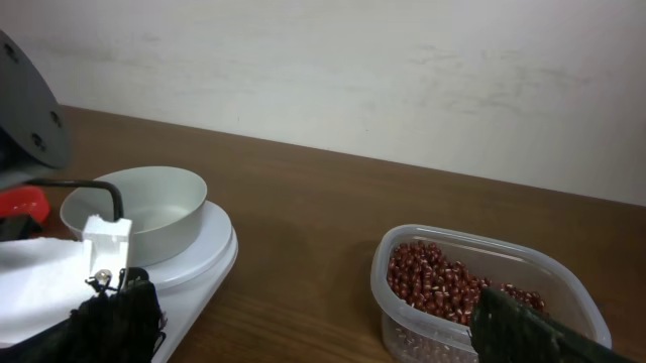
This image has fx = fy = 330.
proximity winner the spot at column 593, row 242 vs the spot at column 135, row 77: the spot at column 593, row 242
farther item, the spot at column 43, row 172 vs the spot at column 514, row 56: the spot at column 514, row 56
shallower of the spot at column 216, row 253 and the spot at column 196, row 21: the spot at column 216, row 253
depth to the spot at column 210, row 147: 24.5 inches
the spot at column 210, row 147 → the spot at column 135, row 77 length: 9.9 inches
